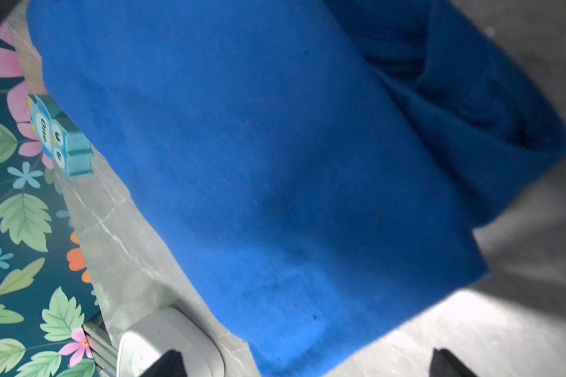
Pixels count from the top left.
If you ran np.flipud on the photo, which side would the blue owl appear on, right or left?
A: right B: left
B: left
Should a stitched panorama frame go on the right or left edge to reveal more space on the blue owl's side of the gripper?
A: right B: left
B: left
